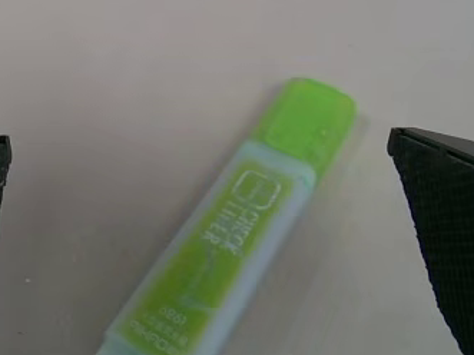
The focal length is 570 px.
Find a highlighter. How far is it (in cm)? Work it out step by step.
Pixel: (229, 238)
Opposite edges: (192, 214), (269, 266)
Size in the image = sqrt((269 - 192)**2 + (266 - 214)**2) = 93 px
True size ~ 2.5 cm
Depth = focal length * true size / size in the image = 570 * 2.5 / 93 = 15.3 cm
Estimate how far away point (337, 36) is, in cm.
23.2
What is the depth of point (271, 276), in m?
0.16
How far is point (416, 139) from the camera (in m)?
0.10
